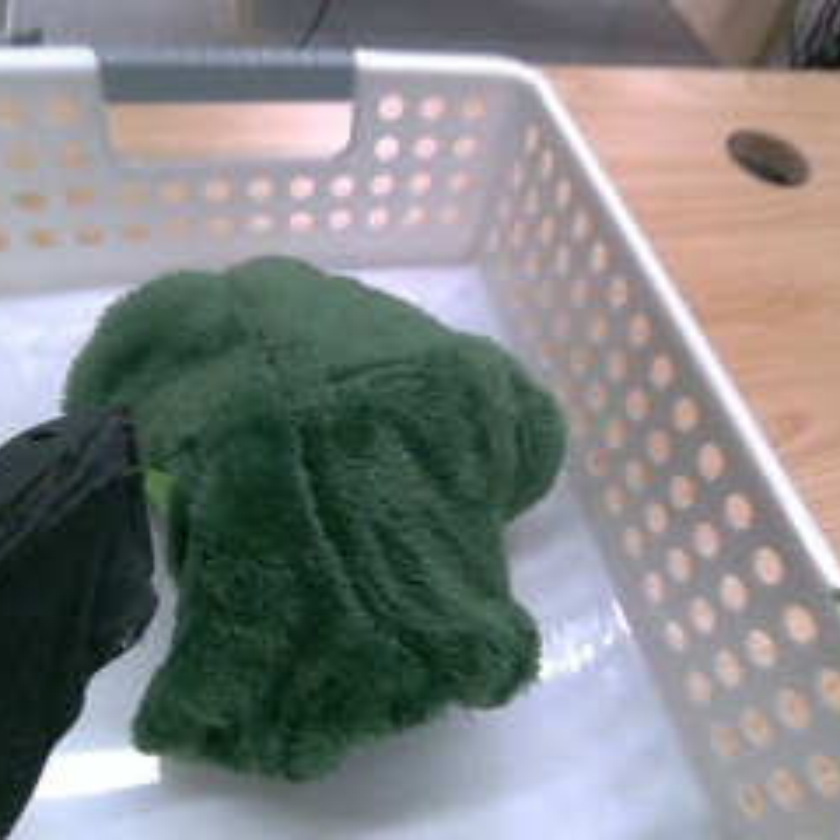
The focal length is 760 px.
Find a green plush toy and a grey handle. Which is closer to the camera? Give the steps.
Green plush toy: at (348, 428), depth ≈ 16.3 cm
Grey handle: at (183, 75), depth ≈ 23.4 cm
Comparison: 16.3 < 23.4
Answer: green plush toy
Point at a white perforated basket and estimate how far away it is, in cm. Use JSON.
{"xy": [719, 719], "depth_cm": 20.5}
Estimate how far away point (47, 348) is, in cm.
25.9
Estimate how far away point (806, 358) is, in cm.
33.0
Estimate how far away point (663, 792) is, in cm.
21.3
